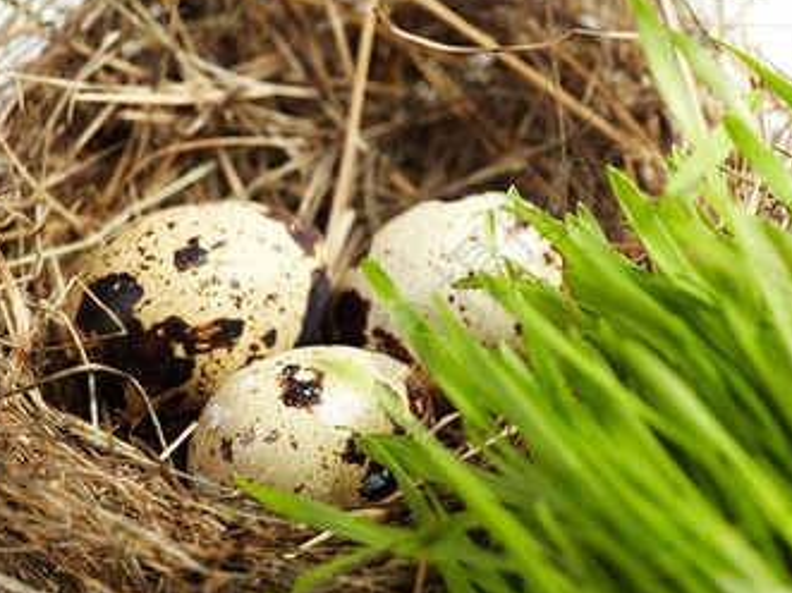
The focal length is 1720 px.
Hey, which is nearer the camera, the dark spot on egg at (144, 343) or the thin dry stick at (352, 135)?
the dark spot on egg
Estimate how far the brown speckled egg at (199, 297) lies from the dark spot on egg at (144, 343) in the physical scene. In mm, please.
8 millimeters
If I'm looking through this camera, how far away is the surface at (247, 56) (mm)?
251 millimeters
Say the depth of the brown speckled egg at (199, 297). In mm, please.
202 millimeters
